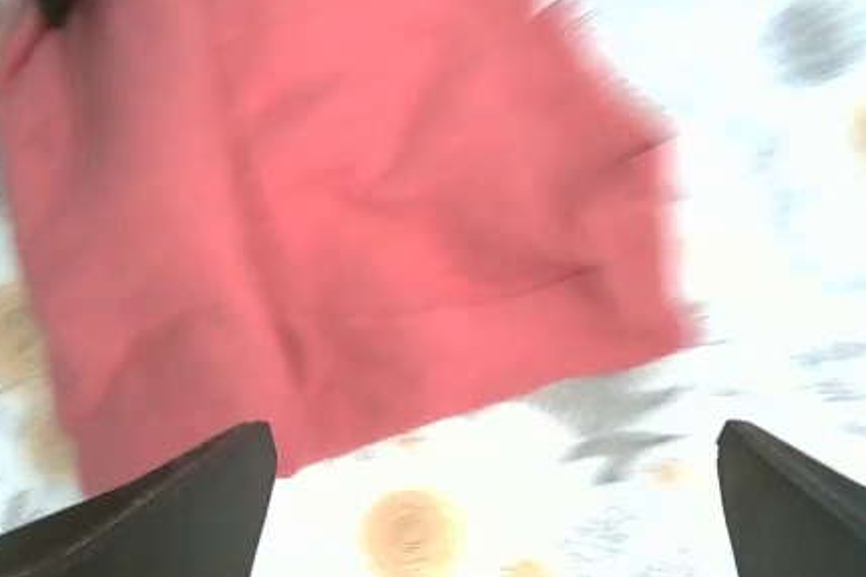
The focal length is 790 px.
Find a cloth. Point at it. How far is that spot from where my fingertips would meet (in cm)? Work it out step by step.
Where the fingertips would meet: at (493, 440), depth ≈ 14.9 cm
Cloth: at (342, 200), depth ≈ 33.8 cm
Forward = object depth − fingertip depth = 33.8 − 14.9 = 18.9 cm
Right of the fingertips ≈ -6.6 cm
Down from the fingertips ≈ -7.8 cm
Distance = √(forward² + right² + down²) = √(18.9² + (-6.6)² + (-7.8)²) = 21.5 cm
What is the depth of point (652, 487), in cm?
37.1
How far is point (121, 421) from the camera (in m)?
0.302
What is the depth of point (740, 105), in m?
0.403
